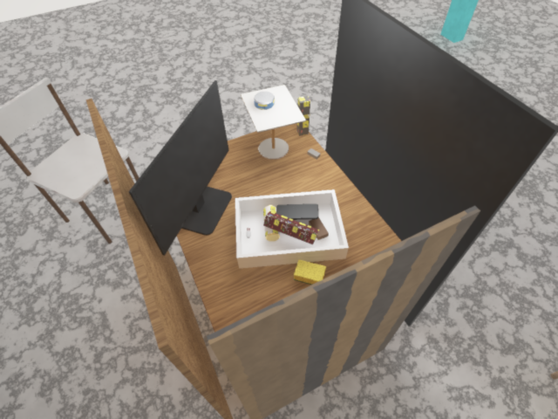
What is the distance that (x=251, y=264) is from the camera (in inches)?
49.71

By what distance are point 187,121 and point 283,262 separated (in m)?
0.569

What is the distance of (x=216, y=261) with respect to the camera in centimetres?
129.9

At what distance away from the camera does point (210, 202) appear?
4.756 feet

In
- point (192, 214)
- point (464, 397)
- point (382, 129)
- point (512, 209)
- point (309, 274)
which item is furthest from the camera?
point (512, 209)

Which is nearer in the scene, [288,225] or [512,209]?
[288,225]

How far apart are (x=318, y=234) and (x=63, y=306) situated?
1642mm

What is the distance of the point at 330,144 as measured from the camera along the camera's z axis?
200.2 centimetres

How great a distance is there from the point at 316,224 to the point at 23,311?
5.989 feet

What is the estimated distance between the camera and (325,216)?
1408mm

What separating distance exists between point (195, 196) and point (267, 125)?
15.15 inches

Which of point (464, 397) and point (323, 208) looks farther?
point (464, 397)

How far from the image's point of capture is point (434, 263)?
111.8 cm

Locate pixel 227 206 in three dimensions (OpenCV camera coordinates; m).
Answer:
(-0.207, -0.012, 1.446)

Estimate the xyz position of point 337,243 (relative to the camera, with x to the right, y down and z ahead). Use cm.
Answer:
(21.6, 12.6, 133.0)

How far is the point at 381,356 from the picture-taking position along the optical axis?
188.2 cm

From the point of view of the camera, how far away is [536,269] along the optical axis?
2.167 m
